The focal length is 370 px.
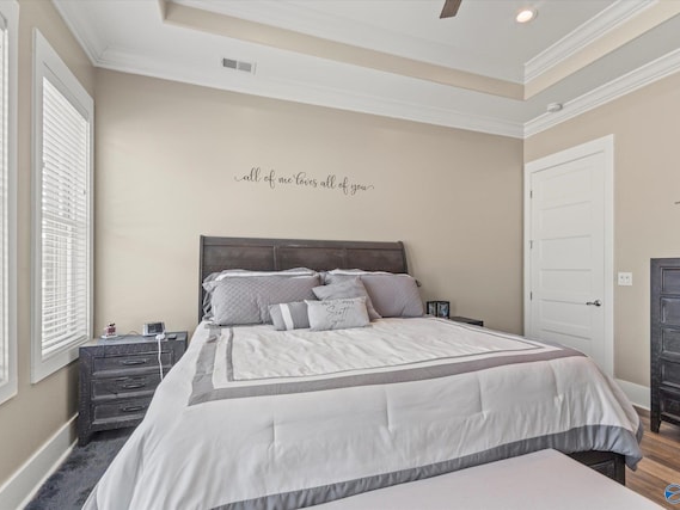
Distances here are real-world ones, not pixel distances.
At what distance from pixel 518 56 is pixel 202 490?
156 inches

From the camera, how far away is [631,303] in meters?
3.15

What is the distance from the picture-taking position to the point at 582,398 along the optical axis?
167 cm

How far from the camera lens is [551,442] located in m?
1.58

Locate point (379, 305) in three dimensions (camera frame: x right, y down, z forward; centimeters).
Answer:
(33, 41, 304)

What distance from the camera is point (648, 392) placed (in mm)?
2998

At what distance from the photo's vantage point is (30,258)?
2.05m

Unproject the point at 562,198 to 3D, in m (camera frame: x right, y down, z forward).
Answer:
(2.35, -0.59, 3.82)

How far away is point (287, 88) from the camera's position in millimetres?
3431

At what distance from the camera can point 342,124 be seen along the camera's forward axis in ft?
12.0

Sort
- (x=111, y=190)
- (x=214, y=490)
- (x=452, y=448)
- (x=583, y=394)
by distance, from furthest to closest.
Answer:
(x=111, y=190)
(x=583, y=394)
(x=452, y=448)
(x=214, y=490)

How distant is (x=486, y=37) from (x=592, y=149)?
4.96 ft

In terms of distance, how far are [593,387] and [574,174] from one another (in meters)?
2.74

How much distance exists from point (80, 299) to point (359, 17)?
2.99 meters

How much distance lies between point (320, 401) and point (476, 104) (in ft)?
11.7

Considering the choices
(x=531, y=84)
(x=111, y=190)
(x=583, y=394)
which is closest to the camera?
(x=583, y=394)

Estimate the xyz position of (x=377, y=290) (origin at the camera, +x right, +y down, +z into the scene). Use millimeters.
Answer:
(313, 300, 3085)

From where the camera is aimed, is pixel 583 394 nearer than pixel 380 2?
Yes

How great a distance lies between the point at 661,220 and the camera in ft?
9.65

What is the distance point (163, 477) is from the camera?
1.07 metres

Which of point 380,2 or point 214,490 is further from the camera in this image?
point 380,2

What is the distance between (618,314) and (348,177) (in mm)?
2794

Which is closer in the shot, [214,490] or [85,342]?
[214,490]
